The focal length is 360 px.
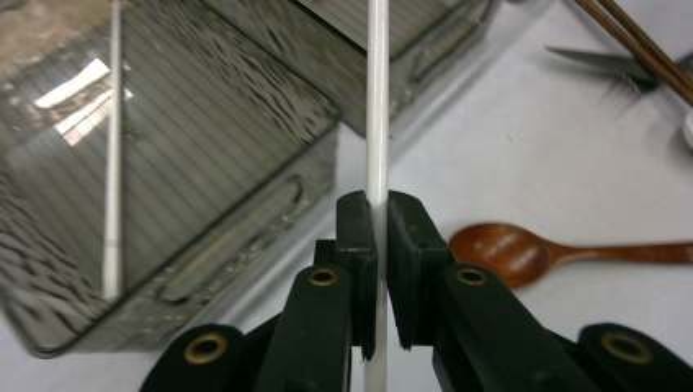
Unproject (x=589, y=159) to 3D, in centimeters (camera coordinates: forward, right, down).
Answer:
(25.2, 17.4, -2.7)

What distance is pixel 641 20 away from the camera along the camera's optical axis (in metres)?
0.308

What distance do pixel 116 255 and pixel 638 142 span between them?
14.24 inches

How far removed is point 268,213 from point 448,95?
0.171 m

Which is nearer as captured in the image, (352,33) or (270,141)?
(270,141)

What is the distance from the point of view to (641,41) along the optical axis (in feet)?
0.921

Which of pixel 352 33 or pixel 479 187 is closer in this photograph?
pixel 479 187

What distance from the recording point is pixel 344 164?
0.244 meters

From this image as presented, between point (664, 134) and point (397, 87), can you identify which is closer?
point (397, 87)

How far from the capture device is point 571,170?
247 mm

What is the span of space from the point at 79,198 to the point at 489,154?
0.902 feet

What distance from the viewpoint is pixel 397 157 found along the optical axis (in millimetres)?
247

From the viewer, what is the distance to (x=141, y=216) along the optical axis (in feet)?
0.725

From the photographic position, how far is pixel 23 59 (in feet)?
0.876

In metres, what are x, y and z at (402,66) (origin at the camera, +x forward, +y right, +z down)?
(0.196, 0.031, -0.072)

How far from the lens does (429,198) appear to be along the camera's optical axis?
0.774 ft

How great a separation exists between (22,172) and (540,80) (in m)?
0.377

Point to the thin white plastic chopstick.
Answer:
(376, 105)
